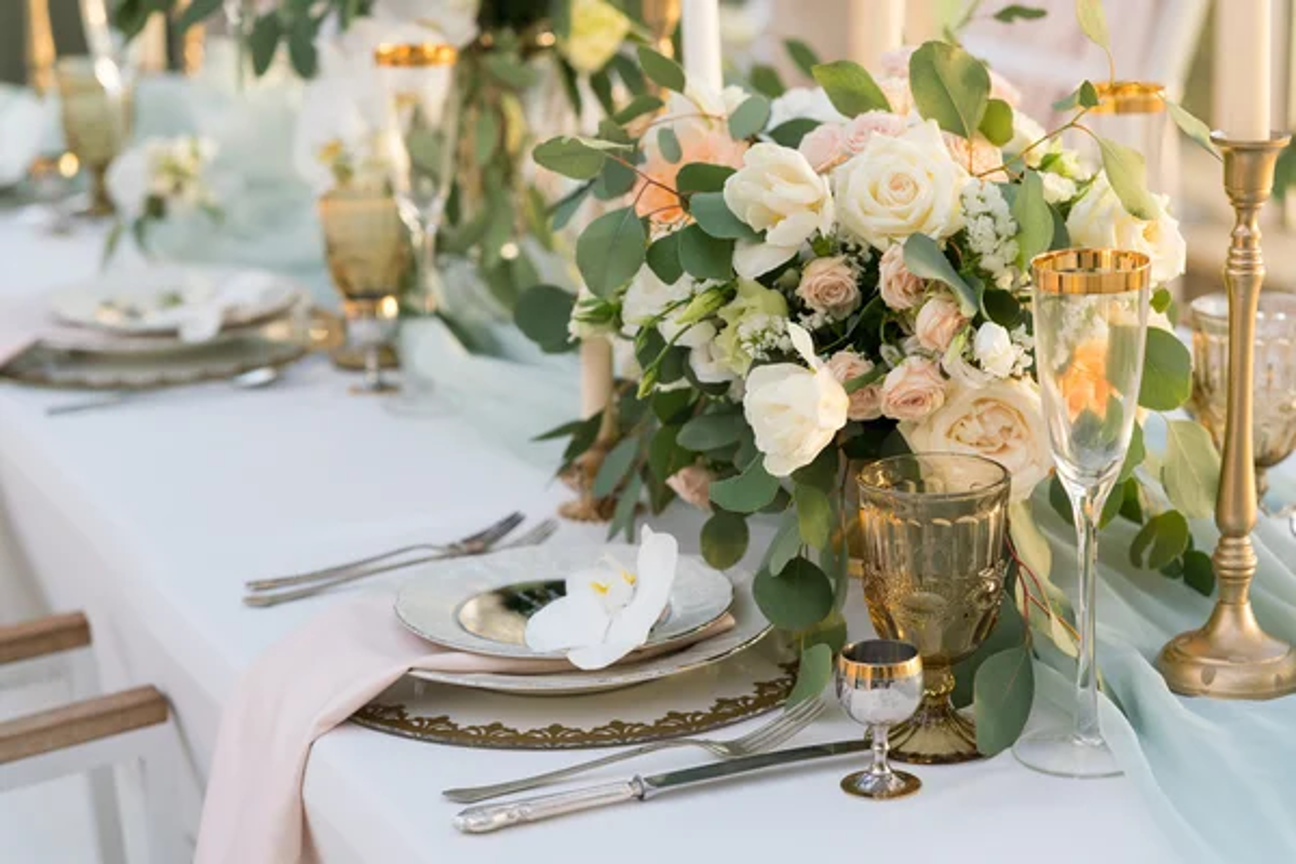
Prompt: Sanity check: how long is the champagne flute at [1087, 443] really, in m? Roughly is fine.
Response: I'd guess 0.3 m.

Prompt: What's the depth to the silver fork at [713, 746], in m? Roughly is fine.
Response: Depth: 1.5 m.

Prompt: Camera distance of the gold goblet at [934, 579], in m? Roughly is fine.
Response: I'd estimate 1.5 m.

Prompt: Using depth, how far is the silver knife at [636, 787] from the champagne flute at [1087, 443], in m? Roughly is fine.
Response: It's about 0.3 m.

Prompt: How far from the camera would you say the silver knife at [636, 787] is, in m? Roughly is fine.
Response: Roughly 1.5 m.

